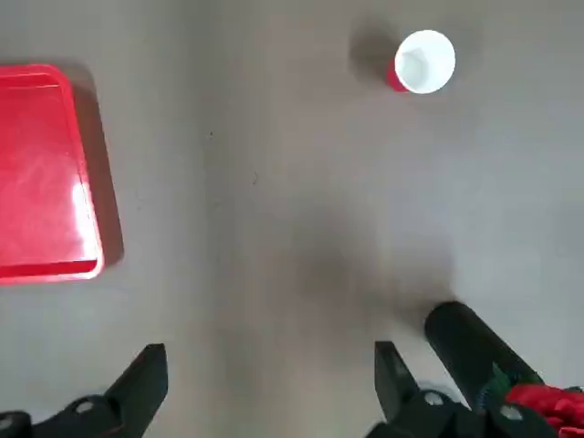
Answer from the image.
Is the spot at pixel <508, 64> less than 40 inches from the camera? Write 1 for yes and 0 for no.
1
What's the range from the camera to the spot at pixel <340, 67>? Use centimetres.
53.1
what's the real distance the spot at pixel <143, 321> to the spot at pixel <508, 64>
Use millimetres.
731
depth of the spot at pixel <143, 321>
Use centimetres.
63.0
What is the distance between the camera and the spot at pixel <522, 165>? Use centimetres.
55.9
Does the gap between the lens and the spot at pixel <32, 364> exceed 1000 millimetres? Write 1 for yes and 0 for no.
0
